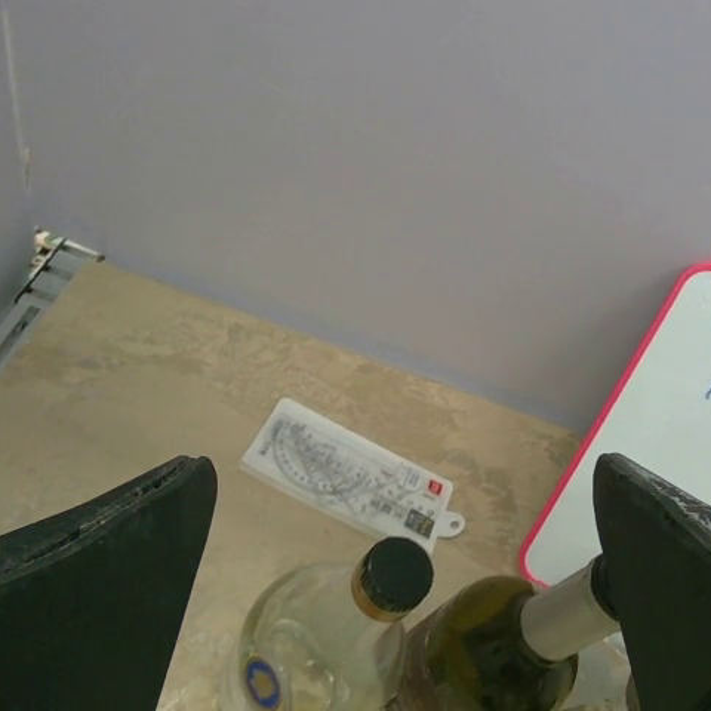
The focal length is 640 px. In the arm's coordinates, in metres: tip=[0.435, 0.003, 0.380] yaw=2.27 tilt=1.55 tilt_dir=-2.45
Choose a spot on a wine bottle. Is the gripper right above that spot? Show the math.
Wine bottle: at (496, 645)
Where the gripper would land: below the picture
Offset right in the picture ≈ 0.100 m
Offset up in the picture ≈ 0.016 m
Picture right, in the arm's axes = (cos(yaw), sin(yaw)) = (cos(2.27), sin(2.27)) = (-0.644, 0.765)
Picture up, in the arm's axes = (-sin(yaw), cos(yaw)) = (-0.765, -0.644)
Move = offset right × picture right + offset up × picture up = 0.100 × (-0.644, 0.765) + 0.016 × (-0.765, -0.644) = (-0.077, 0.066) m
Goal = tip + move = (0.435, 0.003) + (-0.077, 0.066) = (0.358, 0.069) m
Distance to move = √((-0.077)² + 0.066²) = 0.101 m
Lined up (within 0.02 m)? 0.101 ≥ 0.02, so no
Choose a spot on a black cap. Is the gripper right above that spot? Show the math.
Black cap: at (396, 569)
Where the gripper would land: below the picture
Offset right in the picture ≈ 0.033 m
Offset up in the picture ≈ 0.024 m
Picture right, in the arm's axes = (cos(yaw), sin(yaw)) = (cos(2.27), sin(2.27)) = (-0.644, 0.765)
Picture up, in the arm's axes = (-sin(yaw), cos(yaw)) = (-0.765, -0.644)
Move = offset right × picture right + offset up × picture up = 0.033 × (-0.644, 0.765) + 0.024 × (-0.765, -0.644) = (-0.040, 0.010) m
Goal = tip + move = (0.435, 0.003) + (-0.040, 0.010) = (0.395, 0.013) m
Distance to move = √((-0.040)² + 0.010²) = 0.041 m
Lined up (within 0.02 m)? 0.041 ≥ 0.02, so no
